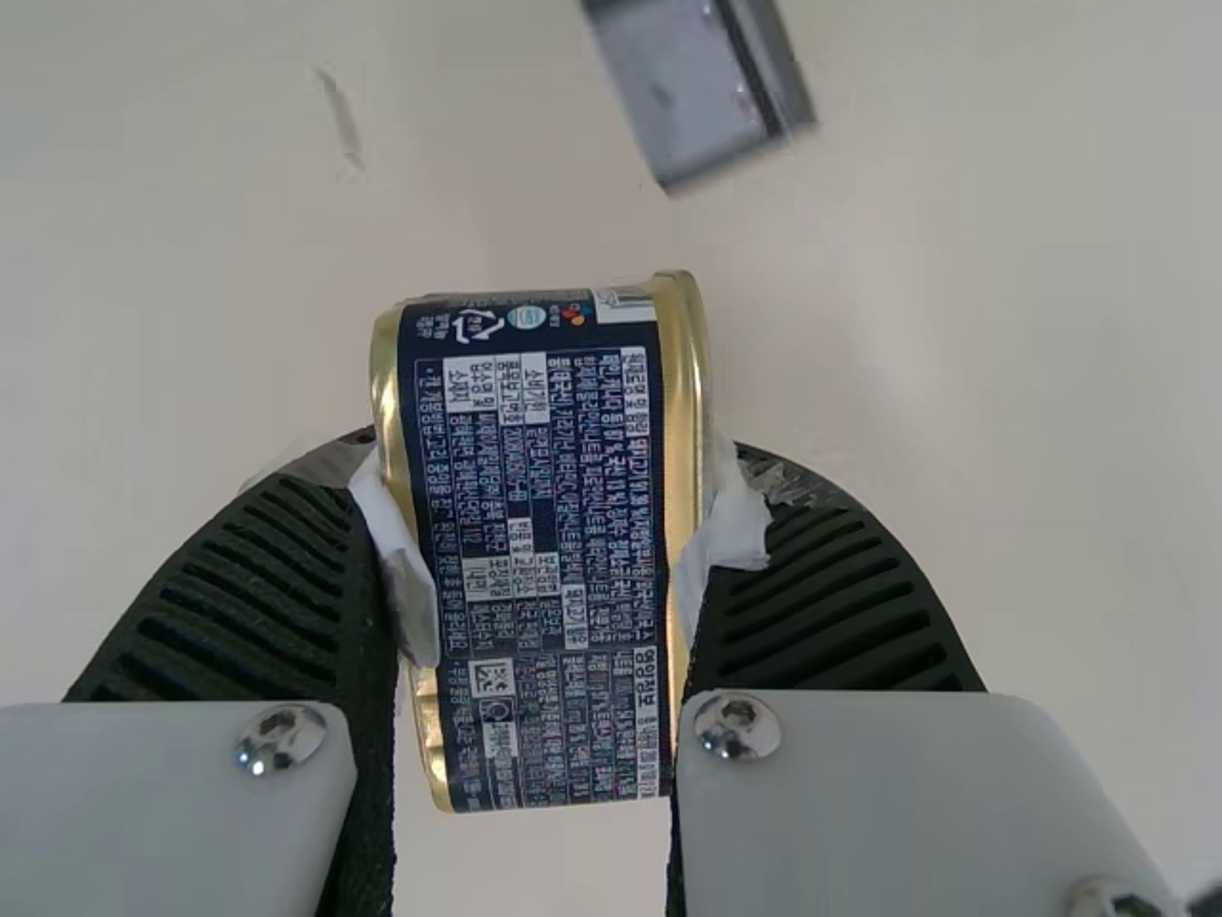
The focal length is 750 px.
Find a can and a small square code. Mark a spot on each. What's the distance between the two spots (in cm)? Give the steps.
Can: at (621, 631), depth ≈ 10.9 cm
Small square code: at (493, 677), depth ≈ 10.9 cm
Difference in the image plane ≈ 2.0 cm
Depth difference = 10.9 − 10.9 = 0.0 cm
Total distance = √(difference in the image plane² + depth difference²) = √(2.0² + 0.0²) = 2.0 cm
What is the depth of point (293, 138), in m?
0.187
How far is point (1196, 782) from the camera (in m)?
0.296
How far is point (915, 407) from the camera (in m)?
0.237
